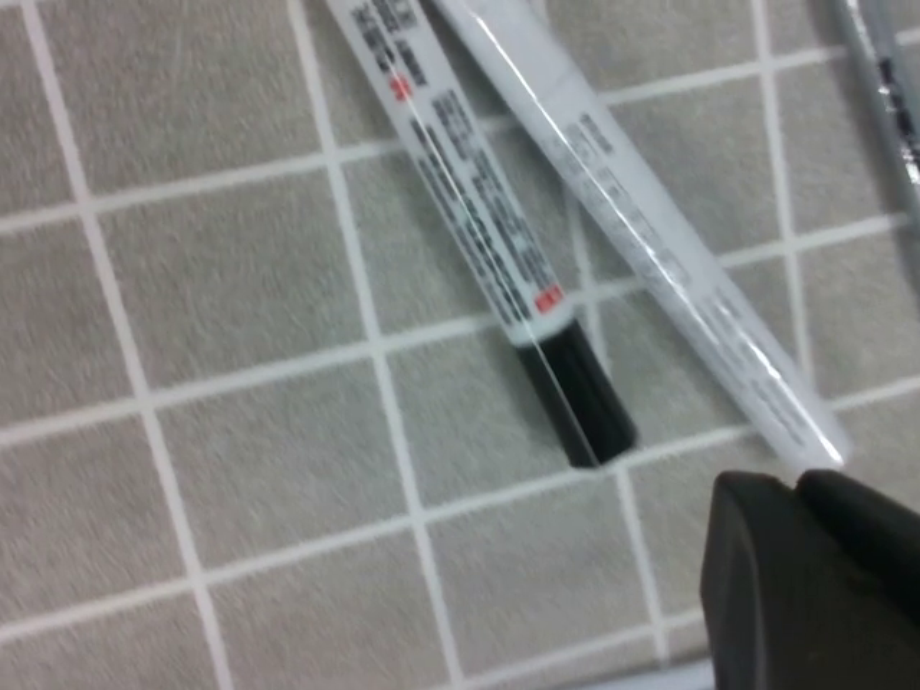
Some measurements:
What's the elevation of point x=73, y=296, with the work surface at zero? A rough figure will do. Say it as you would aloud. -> zero centimetres
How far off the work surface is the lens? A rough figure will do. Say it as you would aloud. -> eighteen centimetres
